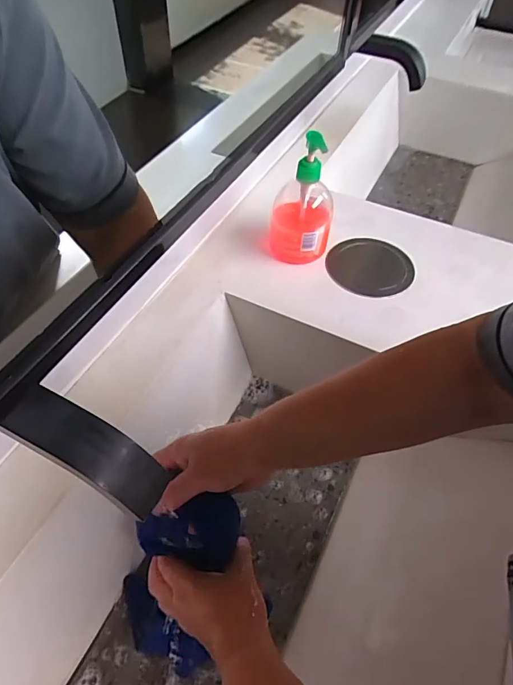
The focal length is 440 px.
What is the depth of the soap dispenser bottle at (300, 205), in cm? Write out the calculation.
Edge pixels: (320, 132), (291, 264)
True size ≈ 18.2 cm
Apparent size = √((320 - 291)² + (264 - 132)²) = 135 px
Depth = focal length × true size / apparent size = 440 × 18.2 / 135 = 59.3 cm
